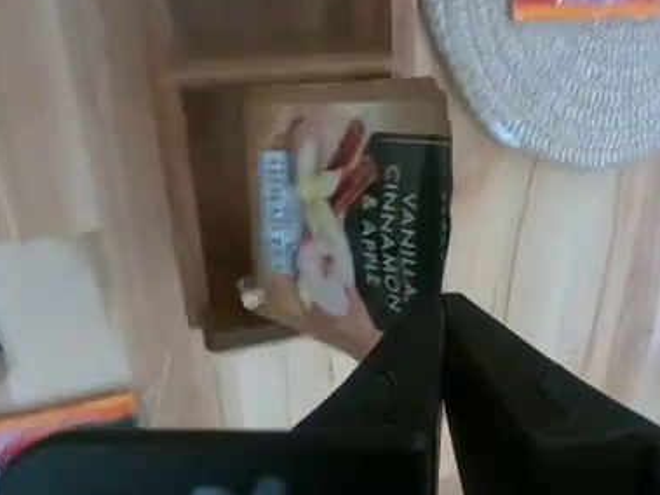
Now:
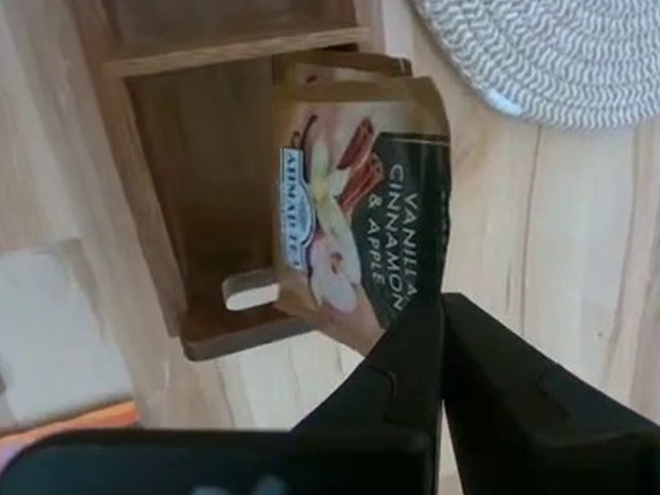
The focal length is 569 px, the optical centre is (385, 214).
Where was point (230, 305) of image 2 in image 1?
[245, 303]
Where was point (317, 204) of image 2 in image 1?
moved
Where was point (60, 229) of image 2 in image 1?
[82, 221]
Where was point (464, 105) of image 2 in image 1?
[469, 135]
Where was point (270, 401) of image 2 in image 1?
[261, 401]
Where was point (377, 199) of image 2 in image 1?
moved
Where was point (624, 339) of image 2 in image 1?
[594, 364]
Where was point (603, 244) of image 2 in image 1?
[582, 274]
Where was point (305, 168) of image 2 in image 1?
moved
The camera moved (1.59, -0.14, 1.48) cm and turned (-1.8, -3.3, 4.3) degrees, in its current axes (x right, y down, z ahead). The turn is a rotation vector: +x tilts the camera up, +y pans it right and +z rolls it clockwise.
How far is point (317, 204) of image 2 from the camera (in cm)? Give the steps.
Match in image 1: it moved, so can't triangulate
Depth ≈ 13.6 cm
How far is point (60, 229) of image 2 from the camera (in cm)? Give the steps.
Match in image 1: (82, 221)
Lens distortion: small
With the camera's turn undone = (82, 221) rotated by (1.8, 3.3, -4.3) degrees = (124, 224)
Parallax in x = 124 - 60 = 64 px
Pixels from centre = 124 - 385 = -261 px
Depth = (focal length · move right - pixels from centre · move ahead) / parallax = (569 · 1.59 - (-261) · 1.48) / 64 = (904.71 - (-386.28)) / 64 = 1290.99 / 64 = 20.2 cm
